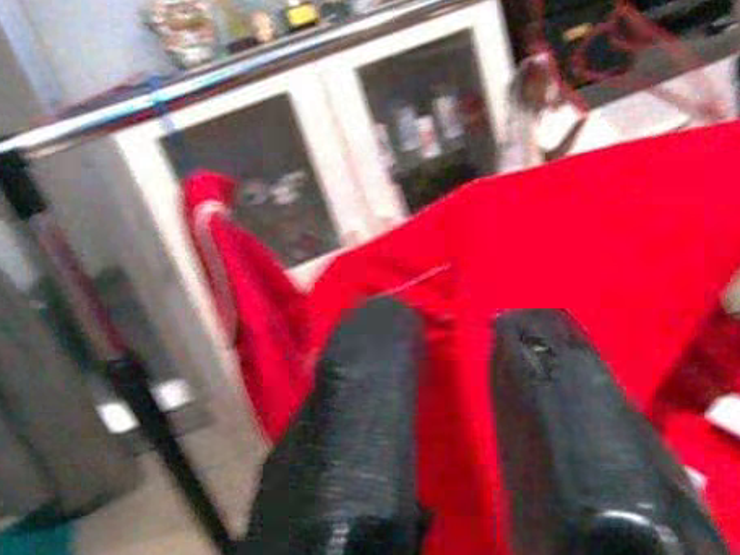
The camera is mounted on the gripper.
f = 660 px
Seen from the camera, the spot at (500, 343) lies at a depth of 84 mm.
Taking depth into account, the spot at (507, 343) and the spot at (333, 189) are 1062 mm apart.
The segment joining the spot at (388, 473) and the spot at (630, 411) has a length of 27 mm.
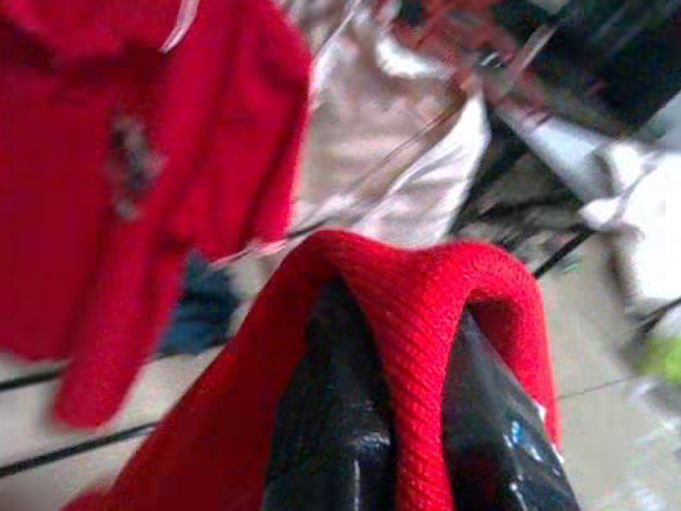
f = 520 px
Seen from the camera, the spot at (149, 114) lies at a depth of 432 mm.
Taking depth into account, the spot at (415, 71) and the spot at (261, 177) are 236 mm apart.
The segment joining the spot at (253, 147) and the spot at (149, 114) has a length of 91 mm.
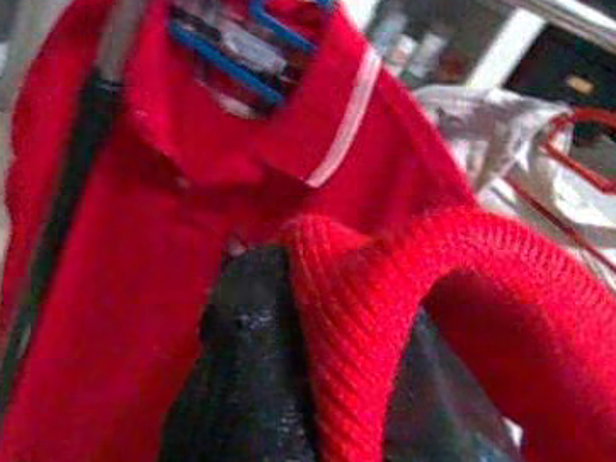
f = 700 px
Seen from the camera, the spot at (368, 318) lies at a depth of 65 mm.
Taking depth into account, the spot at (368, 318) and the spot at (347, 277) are 5 mm apart.
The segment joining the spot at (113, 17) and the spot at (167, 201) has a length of 156 mm.
